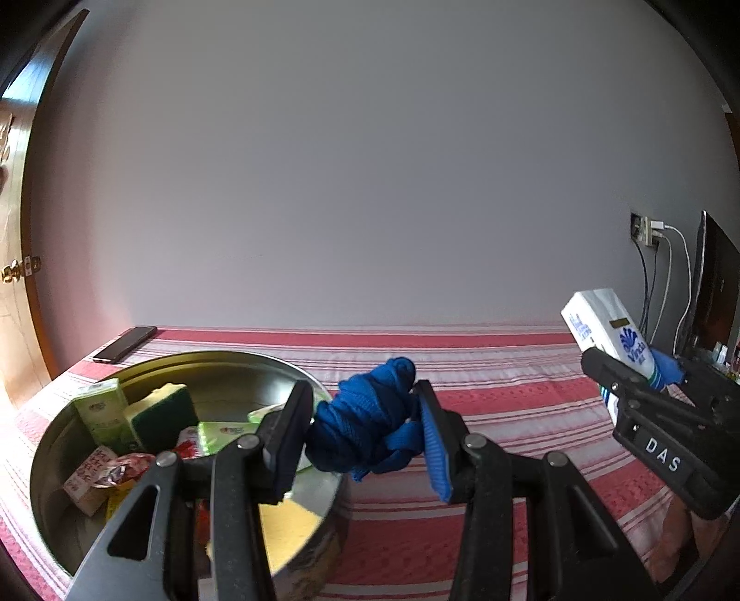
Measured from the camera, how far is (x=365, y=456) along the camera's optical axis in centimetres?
9.4

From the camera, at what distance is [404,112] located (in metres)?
0.40

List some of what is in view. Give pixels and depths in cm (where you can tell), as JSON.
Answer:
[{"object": "desk", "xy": [508, 407], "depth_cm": 27.7}, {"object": "green carton", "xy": [103, 411]}, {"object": "bundled blue cord", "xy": [370, 416]}, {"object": "green-and-yellow sponge", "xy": [159, 413], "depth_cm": 18.1}, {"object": "phone", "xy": [124, 349], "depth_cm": 37.6}, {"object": "round metal tin", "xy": [64, 444]}]

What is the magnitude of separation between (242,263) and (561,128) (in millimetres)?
727

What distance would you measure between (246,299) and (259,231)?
0.13m

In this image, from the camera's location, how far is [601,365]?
0.12 metres

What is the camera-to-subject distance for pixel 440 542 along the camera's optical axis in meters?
0.14

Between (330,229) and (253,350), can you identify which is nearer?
(253,350)

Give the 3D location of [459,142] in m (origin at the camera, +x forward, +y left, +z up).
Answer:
(0.416, -0.174, 0.313)

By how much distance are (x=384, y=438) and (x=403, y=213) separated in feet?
1.40

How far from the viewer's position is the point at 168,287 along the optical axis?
48.7cm

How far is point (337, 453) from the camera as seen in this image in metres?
0.09

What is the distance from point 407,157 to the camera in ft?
1.40

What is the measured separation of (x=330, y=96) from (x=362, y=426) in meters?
0.52

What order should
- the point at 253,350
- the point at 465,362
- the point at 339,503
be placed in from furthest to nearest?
the point at 253,350 → the point at 465,362 → the point at 339,503

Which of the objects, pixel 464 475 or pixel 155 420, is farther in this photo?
pixel 155 420

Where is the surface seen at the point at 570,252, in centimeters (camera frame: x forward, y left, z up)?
(48.2, -45.2, 14.0)

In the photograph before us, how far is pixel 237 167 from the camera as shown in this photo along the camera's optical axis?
1.384ft
